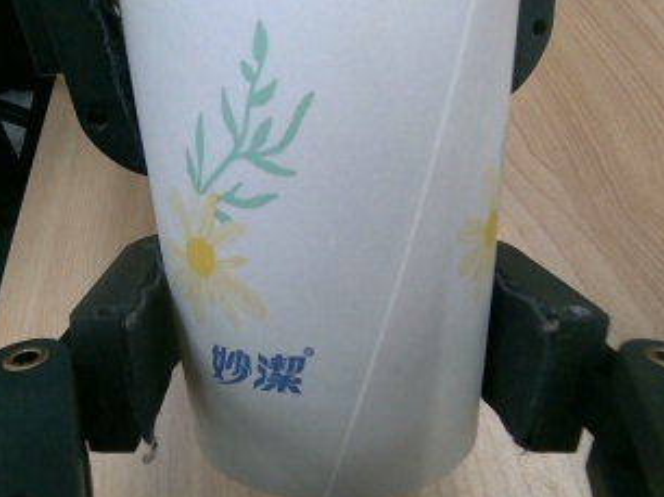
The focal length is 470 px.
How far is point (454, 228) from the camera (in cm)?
6.4
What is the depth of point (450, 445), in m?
0.077
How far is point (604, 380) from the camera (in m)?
0.065
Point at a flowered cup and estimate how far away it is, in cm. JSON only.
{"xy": [324, 87], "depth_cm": 5.4}
